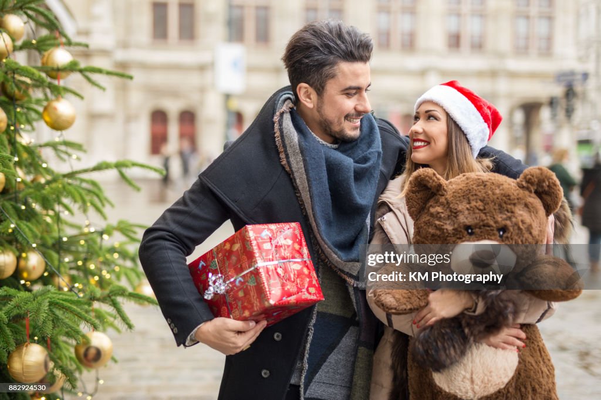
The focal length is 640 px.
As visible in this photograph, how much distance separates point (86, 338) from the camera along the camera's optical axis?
2715 mm

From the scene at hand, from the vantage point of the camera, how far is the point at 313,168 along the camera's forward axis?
6.67 ft

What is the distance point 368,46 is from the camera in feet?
6.97

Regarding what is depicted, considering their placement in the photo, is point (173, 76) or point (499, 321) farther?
point (173, 76)

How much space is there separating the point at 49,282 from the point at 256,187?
1.61 metres

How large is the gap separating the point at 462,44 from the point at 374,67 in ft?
15.9

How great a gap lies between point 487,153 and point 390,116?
25.5 m

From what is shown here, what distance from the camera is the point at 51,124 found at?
3129 mm

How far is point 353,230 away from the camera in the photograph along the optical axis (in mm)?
2035

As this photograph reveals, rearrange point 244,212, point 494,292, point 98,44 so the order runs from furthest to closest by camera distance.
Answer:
point 98,44 → point 244,212 → point 494,292

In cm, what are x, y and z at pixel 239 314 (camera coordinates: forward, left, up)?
(183, 17, -33)

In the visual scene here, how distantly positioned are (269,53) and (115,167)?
2726cm

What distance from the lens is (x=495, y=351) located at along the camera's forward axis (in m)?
1.78

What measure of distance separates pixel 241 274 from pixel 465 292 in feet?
2.05

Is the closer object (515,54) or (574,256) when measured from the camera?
(574,256)

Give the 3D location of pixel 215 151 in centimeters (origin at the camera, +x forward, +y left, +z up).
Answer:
(2908, 383, 219)

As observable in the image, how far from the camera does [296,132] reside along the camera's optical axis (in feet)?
6.89

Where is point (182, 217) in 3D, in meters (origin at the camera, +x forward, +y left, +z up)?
(2.05, 0.38, -0.06)

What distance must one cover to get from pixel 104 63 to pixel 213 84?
4787 millimetres

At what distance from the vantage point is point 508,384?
180 centimetres

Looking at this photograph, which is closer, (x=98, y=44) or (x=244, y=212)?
(x=244, y=212)

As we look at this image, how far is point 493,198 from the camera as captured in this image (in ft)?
5.68

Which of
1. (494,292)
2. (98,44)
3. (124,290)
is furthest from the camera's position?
(98,44)
